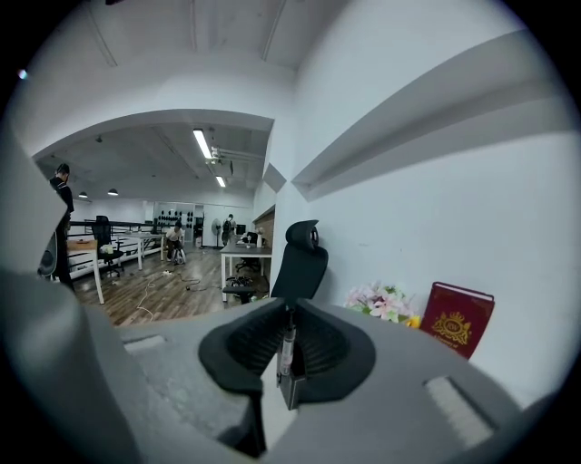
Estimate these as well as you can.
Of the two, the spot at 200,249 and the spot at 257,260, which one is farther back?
the spot at 200,249

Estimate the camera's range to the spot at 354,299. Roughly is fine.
around 365 millimeters

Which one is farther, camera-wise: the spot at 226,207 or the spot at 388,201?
the spot at 226,207

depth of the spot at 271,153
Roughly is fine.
around 1005 millimeters

